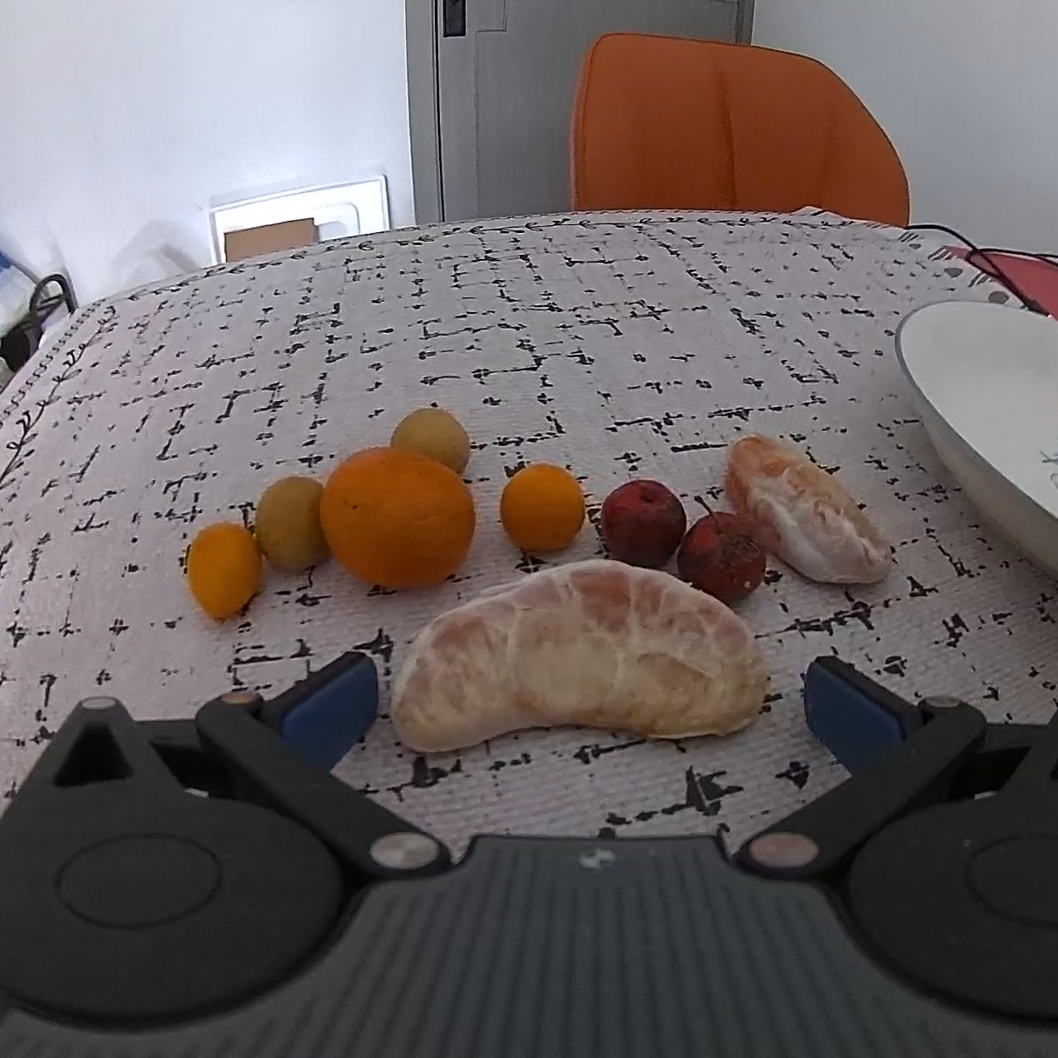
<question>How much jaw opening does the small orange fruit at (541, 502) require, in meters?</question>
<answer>0.024</answer>
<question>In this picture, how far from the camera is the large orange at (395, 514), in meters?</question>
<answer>0.157</answer>
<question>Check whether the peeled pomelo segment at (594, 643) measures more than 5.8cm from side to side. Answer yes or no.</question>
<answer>No.</answer>
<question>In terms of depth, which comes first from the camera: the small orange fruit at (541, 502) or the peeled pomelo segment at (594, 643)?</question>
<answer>peeled pomelo segment</answer>
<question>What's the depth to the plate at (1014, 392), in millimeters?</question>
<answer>258</answer>
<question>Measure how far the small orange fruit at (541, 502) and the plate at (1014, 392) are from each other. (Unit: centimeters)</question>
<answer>23.4</answer>
